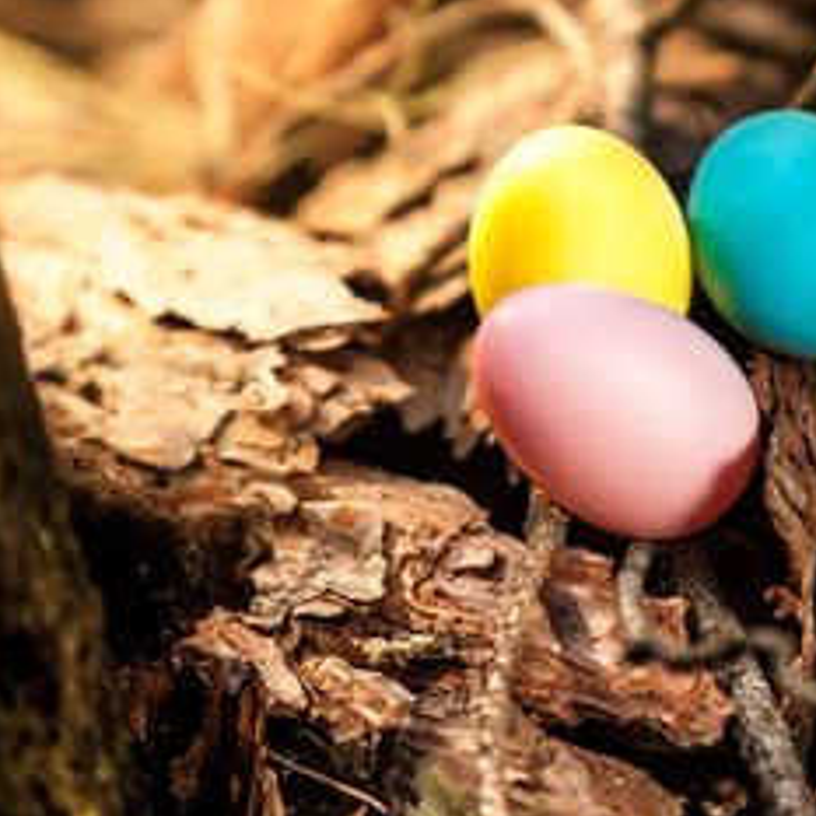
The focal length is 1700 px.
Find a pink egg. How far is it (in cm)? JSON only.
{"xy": [618, 408], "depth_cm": 31.1}
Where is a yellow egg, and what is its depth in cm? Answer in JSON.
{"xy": [579, 218], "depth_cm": 33.3}
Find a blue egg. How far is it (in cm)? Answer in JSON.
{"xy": [803, 232], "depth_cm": 31.8}
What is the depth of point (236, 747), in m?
0.298
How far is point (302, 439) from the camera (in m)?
0.359
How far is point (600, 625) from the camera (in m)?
0.322
